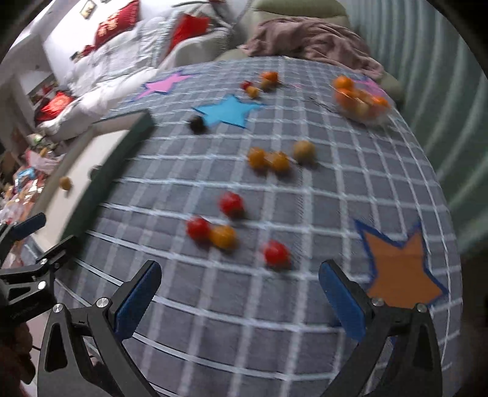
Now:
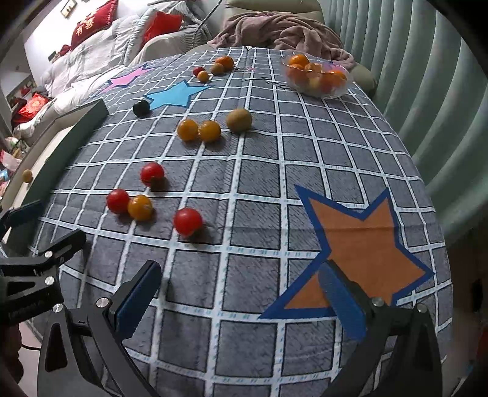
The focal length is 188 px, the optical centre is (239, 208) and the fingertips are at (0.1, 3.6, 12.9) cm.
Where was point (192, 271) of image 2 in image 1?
[279, 294]
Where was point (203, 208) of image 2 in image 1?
[286, 241]
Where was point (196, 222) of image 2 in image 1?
[283, 254]
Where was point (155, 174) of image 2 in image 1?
[236, 205]
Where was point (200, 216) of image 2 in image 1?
[286, 249]
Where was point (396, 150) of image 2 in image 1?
[429, 181]
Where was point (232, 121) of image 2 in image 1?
[300, 154]
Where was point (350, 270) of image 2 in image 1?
[390, 290]
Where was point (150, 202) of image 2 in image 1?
[232, 232]
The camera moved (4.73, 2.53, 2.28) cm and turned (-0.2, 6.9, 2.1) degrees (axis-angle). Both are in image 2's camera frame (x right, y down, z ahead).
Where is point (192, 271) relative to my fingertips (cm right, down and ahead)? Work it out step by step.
Match in image 1: (279, 294)
Lens distortion: too large to triangulate
Estimated depth ≈ 11.5 cm
Right of the camera ≈ -3.0 cm
Down from the camera ≈ 4.0 cm
Offset = (right, down, depth) - fingertips = (-3.0, 4.0, 11.5) - (0.1, 3.6, 12.9) = (-3.1, 0.4, -1.4) cm
If I closed now, would that point be between the fingertips? maybe
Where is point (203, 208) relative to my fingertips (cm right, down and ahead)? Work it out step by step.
Match in image 1: (286, 241)
Lens distortion: small
Without the rotation = (286, 241) rotated by (0.2, -6.9, -2.1) degrees = (264, 238)
Shift in x = 264 - 203 = 61 px
Pixels from centre = 264 - 239 = 25 px
Depth = (focal length × move right - pixels from centre × move ahead) / shift = (188 × 4.73 - 25 × 2.28) / 61 = (889.24 - 57) / 61 = 832.24 / 61 = 13.6 cm
Right of the camera = (x - centre x) × depth / focal length = (203 - 239) × 13.6 / 188 = -2.6 cm
Down from the camera = (y - centre y) × depth / focal length = (208 - 208) × 13.6 / 188 = 0.0 cm
Offset = (right, down, depth) - fingertips = (-2.6, 0.0, 13.6) - (0.1, 3.6, 12.9) = (-2.7, -3.6, 0.7) cm
If I closed now, would that point be between the fingertips? no
